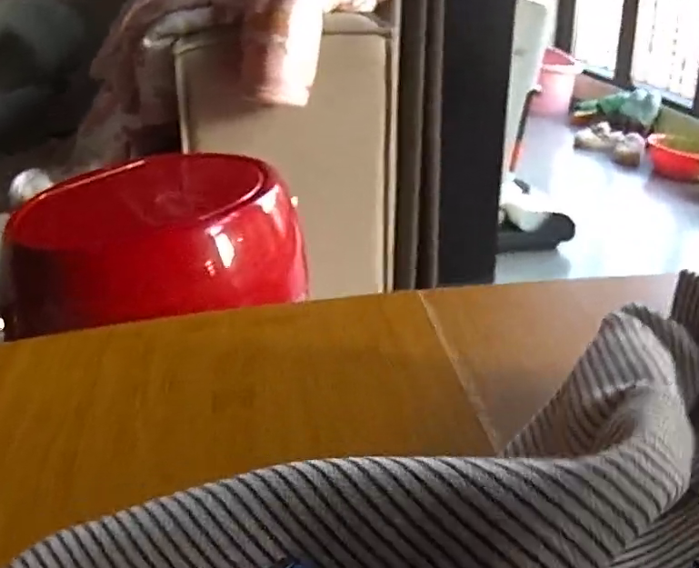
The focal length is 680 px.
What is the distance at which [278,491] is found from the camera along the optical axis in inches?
6.16

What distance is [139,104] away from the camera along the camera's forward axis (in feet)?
2.498

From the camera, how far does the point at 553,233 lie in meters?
1.745

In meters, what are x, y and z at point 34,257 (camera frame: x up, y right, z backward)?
(0.026, -0.216, -0.429)

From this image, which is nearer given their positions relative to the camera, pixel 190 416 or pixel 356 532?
pixel 356 532

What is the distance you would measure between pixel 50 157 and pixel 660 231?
168.7cm

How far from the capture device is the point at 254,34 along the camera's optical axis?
0.662m

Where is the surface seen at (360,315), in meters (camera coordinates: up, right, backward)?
(-0.017, 0.006, -0.367)

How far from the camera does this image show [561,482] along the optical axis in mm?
149

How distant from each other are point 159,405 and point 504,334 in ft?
0.577

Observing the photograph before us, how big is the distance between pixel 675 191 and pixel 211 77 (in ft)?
6.726

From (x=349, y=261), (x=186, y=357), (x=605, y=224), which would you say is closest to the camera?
(x=186, y=357)

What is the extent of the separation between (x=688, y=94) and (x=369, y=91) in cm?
263.4

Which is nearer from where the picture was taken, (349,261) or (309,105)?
(309,105)

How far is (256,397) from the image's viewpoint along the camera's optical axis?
0.304 meters

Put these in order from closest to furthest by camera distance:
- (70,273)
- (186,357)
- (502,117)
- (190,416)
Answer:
(190,416), (186,357), (70,273), (502,117)

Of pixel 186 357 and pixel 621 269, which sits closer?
pixel 186 357

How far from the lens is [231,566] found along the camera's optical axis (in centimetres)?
14.5

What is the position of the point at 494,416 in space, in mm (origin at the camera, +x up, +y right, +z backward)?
(-56, 62, -282)

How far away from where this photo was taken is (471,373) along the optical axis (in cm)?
31.3

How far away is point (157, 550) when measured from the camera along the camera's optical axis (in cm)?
14.8

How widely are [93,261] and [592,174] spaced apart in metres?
2.311
